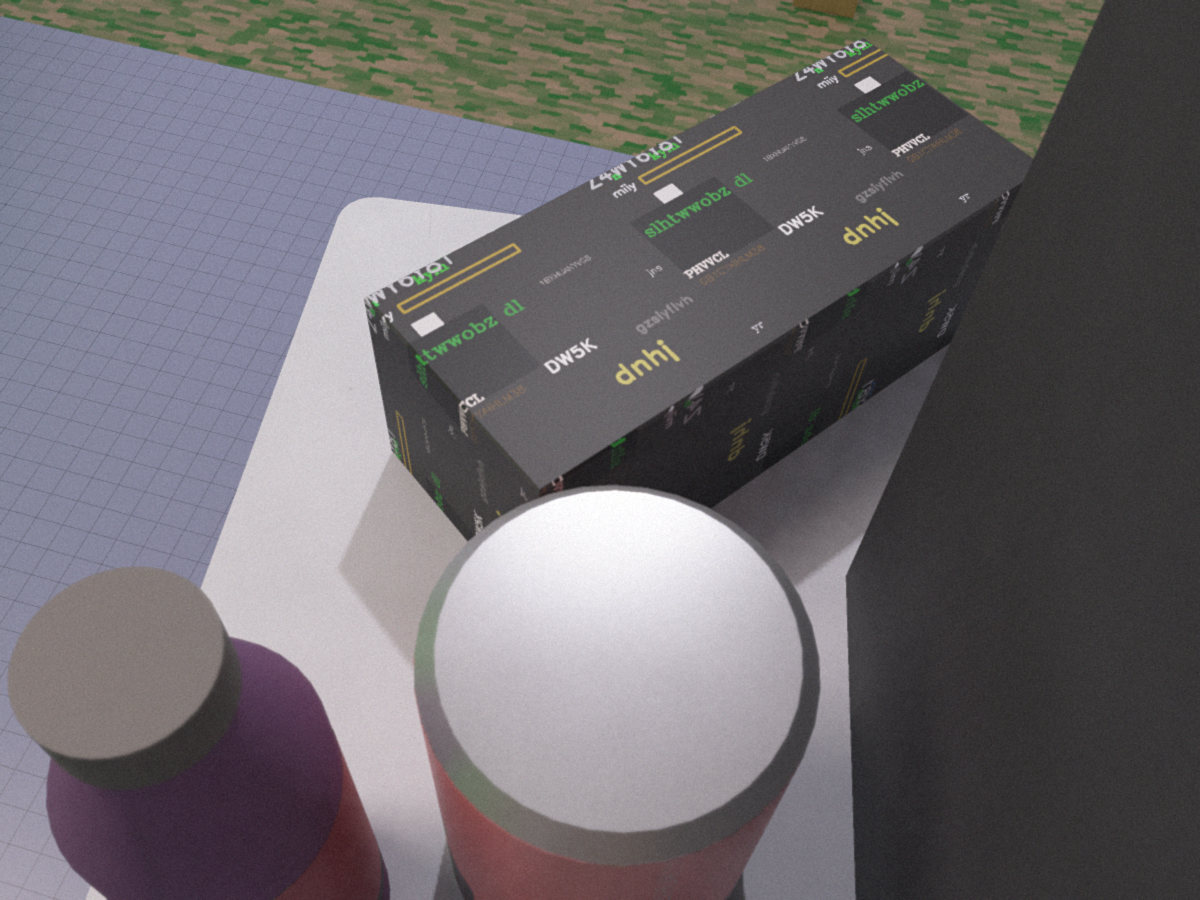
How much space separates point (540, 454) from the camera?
280mm

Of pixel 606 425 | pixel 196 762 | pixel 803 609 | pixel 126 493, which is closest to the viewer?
pixel 196 762

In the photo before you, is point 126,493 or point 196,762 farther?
point 126,493

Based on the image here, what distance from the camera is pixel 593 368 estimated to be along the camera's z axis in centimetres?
29.5

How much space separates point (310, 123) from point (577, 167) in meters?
0.104

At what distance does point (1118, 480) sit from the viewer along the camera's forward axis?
16.5 cm

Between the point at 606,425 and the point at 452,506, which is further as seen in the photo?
the point at 452,506

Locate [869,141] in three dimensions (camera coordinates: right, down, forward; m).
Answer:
(0.080, -0.091, 0.348)

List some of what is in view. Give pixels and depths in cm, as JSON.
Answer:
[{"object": "bottle", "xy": [185, 751], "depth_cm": 17.0}, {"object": "can", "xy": [612, 698], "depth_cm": 20.5}]

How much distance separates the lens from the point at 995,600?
0.693ft

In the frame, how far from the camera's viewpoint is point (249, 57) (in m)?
1.559

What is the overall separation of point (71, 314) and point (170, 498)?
8.5cm

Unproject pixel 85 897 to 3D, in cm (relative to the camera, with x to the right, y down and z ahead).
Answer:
(-12.6, 10.9, 28.7)

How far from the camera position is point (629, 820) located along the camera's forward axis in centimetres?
19.3

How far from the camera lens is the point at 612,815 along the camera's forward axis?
7.61 inches

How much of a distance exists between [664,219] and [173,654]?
19.8 cm

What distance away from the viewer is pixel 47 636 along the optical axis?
17.1cm

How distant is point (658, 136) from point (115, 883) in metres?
1.406
